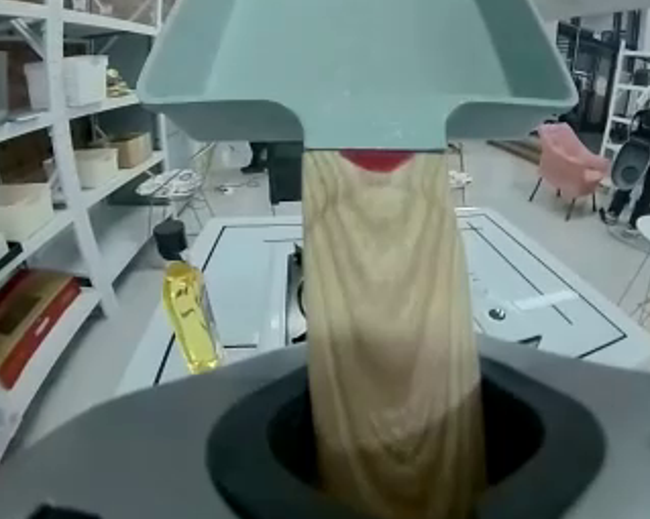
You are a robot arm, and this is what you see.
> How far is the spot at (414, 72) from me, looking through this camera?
~0.12 meters
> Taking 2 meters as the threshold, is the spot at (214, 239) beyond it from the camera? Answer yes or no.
No
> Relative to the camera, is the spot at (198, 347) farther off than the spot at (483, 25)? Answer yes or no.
Yes
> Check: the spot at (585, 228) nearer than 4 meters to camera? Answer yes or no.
Yes
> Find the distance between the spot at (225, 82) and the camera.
~0.13 meters
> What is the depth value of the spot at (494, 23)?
~0.11 meters
